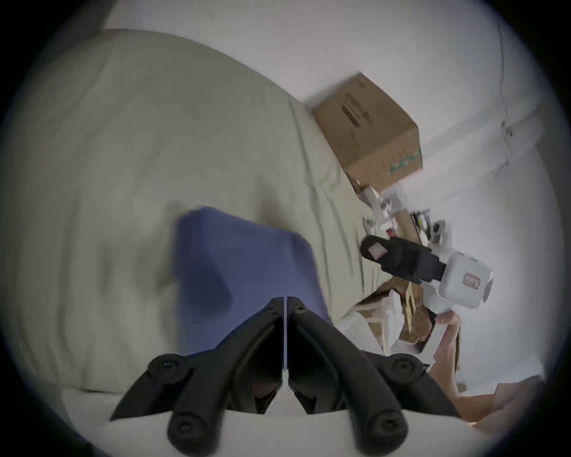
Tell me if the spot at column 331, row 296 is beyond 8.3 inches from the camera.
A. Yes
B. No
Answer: A.
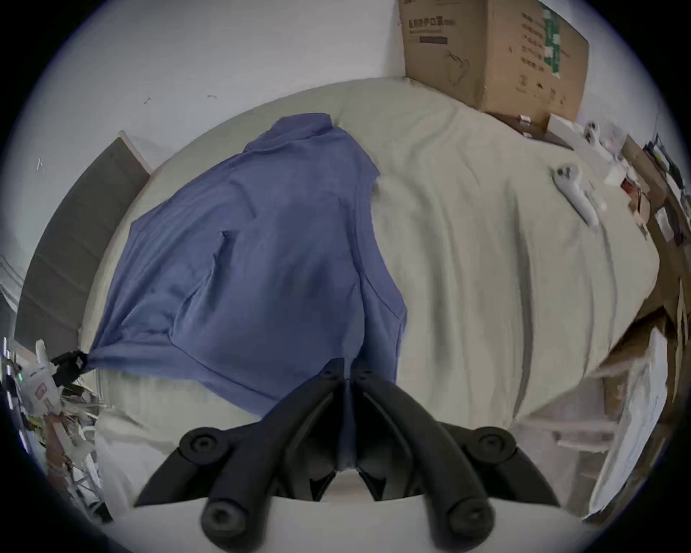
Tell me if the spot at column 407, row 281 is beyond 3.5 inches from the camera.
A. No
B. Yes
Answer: B.
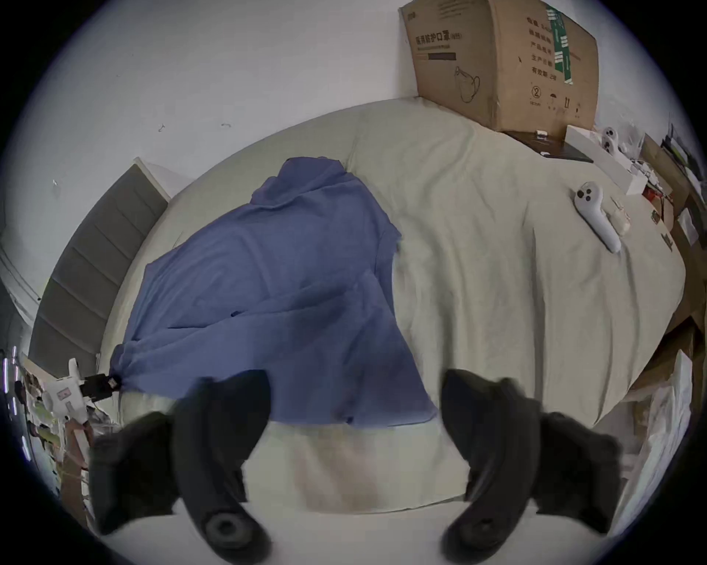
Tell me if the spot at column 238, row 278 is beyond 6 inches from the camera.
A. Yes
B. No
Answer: A.
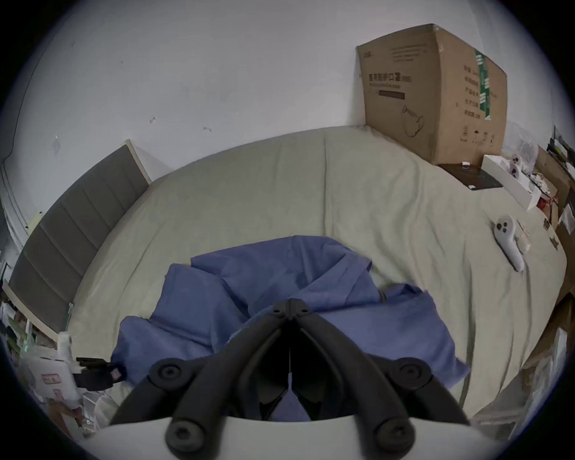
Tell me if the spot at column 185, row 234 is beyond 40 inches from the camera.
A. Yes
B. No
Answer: B.
